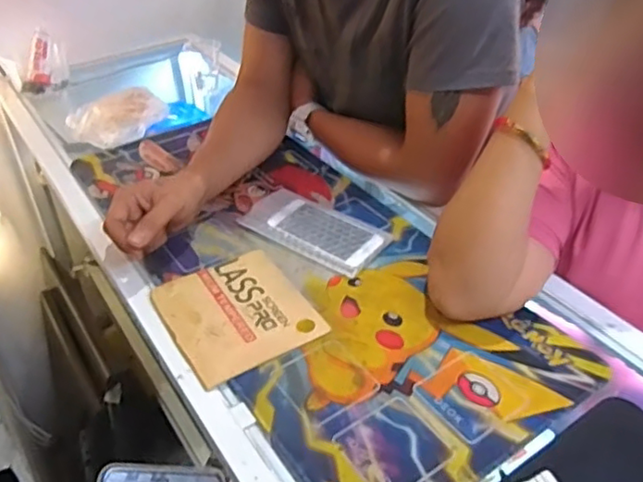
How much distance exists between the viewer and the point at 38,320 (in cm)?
139.3

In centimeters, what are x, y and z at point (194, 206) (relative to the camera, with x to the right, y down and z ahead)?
(-14.8, -4.0, 72.3)

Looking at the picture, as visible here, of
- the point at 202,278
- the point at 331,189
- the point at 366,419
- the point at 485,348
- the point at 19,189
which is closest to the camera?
the point at 366,419

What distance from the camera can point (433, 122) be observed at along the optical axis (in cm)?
69.6

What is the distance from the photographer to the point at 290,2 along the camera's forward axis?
0.830 metres

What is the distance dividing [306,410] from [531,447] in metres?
0.190

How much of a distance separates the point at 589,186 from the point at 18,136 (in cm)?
100.5

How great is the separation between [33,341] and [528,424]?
122.2 cm

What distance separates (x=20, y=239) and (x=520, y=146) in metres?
1.094

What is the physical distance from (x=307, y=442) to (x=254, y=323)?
147 millimetres

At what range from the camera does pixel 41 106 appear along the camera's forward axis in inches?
42.15

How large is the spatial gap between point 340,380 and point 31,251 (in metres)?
0.976

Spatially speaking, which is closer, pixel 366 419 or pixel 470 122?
pixel 366 419

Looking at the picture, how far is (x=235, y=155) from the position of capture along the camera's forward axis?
813mm

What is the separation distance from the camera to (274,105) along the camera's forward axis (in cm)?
88.1

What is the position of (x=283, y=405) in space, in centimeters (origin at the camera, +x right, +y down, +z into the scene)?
(-3.4, 14.7, 55.5)

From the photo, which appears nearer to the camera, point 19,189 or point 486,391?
point 486,391

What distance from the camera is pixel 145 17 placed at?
4.003 ft

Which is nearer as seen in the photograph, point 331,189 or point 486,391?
point 486,391

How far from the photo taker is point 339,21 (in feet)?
2.528

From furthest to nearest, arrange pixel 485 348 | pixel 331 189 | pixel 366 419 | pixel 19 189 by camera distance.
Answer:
pixel 19 189 > pixel 331 189 > pixel 485 348 > pixel 366 419

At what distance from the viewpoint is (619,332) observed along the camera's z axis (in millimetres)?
606

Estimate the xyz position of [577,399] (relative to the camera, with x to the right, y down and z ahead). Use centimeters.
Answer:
(22.6, 13.9, 55.0)
